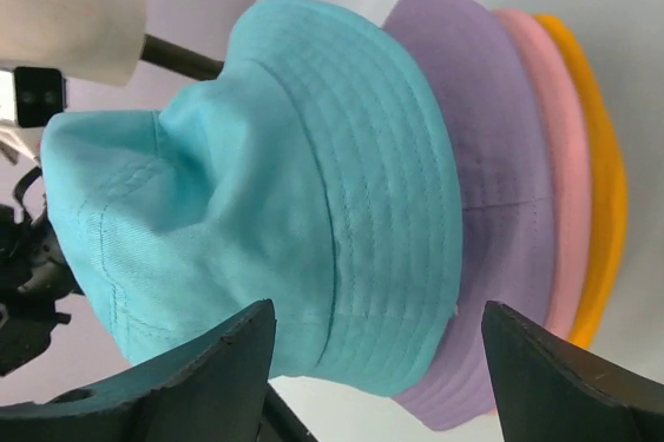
Best lateral move for the gripper to clear the yellow-orange hat at x=602, y=192: left.
Direction to move the gripper sideways, toward the pink hat at x=554, y=167: right.
